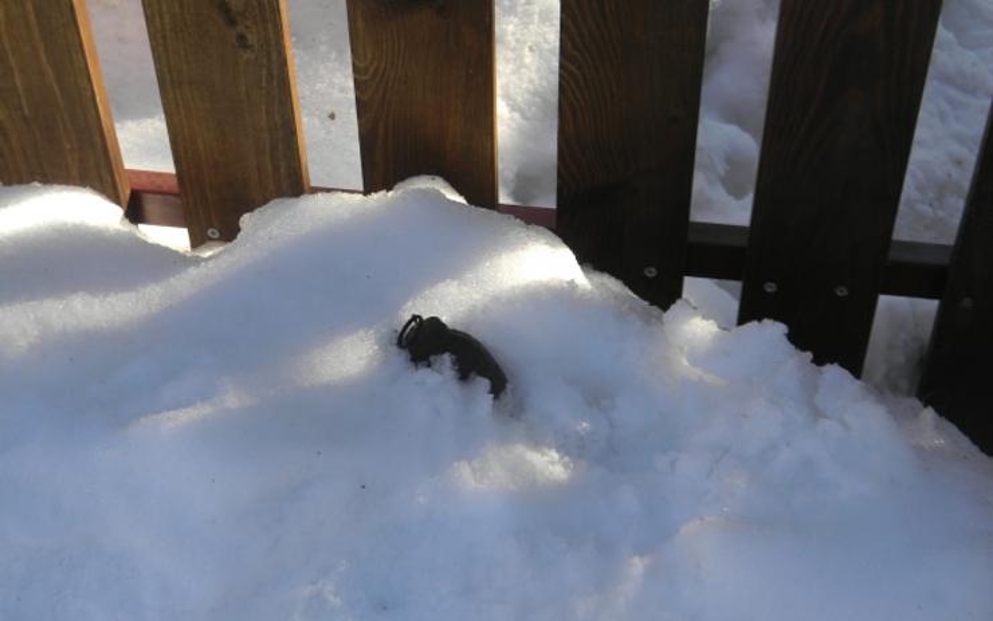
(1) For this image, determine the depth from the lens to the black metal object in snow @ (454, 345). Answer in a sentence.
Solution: The estimated depth of the black metal object in snow @ (454, 345) from the camera is 116.4 centimetres.
